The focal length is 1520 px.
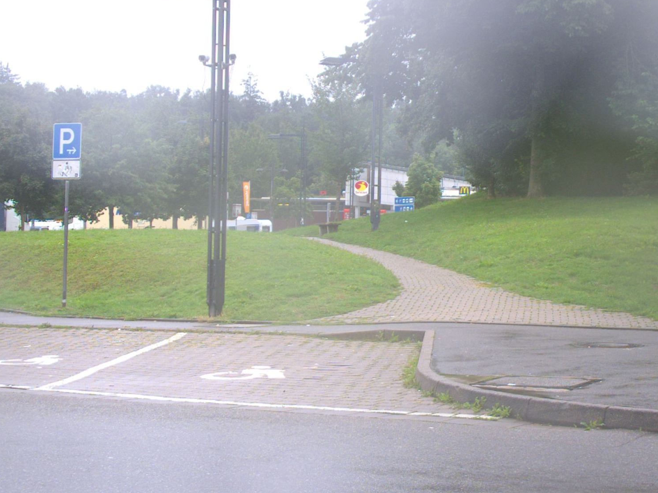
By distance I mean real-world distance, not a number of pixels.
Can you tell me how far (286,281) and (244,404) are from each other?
12.5 metres

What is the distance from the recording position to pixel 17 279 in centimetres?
2956

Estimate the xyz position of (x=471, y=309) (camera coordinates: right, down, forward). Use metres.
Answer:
(2.13, 0.93, 22.76)

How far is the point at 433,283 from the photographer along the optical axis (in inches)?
1059

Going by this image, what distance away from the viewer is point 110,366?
666 inches

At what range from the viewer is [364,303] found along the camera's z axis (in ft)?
78.1

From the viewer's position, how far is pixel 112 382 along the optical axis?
50.8ft

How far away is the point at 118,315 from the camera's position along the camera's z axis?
24.1 meters

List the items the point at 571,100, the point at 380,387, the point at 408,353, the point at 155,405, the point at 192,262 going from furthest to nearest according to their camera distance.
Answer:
the point at 571,100
the point at 192,262
the point at 408,353
the point at 380,387
the point at 155,405

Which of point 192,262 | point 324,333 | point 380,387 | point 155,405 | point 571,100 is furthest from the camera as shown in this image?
point 571,100

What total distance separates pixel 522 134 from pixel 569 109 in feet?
14.8

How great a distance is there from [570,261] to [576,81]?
1971 centimetres

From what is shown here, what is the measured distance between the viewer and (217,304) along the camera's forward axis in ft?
81.9

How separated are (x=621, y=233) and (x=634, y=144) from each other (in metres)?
17.3

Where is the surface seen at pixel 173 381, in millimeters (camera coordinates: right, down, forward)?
(-1590, 1372, 15543)

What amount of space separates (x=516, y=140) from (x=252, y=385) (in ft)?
117

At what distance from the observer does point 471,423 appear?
1195cm

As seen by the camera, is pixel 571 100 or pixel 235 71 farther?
pixel 571 100

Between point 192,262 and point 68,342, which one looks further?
point 192,262

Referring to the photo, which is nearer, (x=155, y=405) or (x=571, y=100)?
(x=155, y=405)

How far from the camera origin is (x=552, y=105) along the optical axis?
46.2m

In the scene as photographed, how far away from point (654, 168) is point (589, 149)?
9.93 feet

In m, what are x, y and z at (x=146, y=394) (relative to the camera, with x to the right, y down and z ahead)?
(-1.68, 1.37, 14.06)
